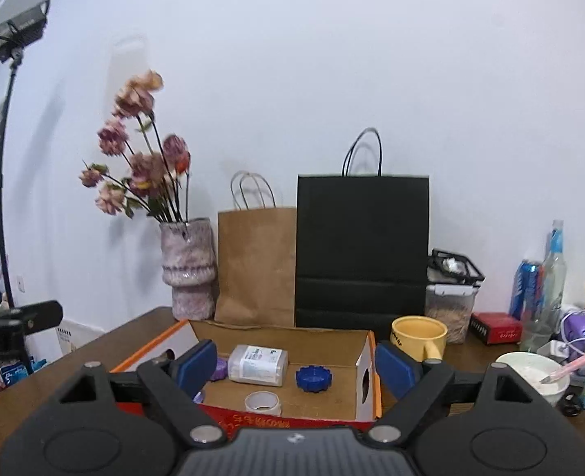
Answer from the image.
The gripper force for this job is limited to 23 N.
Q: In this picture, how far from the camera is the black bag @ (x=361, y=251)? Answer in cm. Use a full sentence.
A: The distance between the lens and the black bag @ (x=361, y=251) is 55.6 centimetres.
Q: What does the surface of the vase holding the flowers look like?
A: Mottled pinkish-grey, like stone
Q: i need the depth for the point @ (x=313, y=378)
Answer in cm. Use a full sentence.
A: Judging by eye, the point @ (x=313, y=378) is 41.0 centimetres from the camera.
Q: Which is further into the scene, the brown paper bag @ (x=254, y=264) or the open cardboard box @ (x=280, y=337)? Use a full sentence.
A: From the camera's viewpoint, the farther of the brown paper bag @ (x=254, y=264) and the open cardboard box @ (x=280, y=337) is the brown paper bag.
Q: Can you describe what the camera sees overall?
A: An open box with a few small items in it sits on a brown table, with black gripper parts in the foreground. Behind it are a vase of pink flowers, a brown paper bag and a black bag with handles. A yellow mug, a clear bottle and other household items are to the right.
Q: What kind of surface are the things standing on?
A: They are standing on a brown tabletop in front of a plain, pale wall.
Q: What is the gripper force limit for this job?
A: The gripper force limit is 23 N.
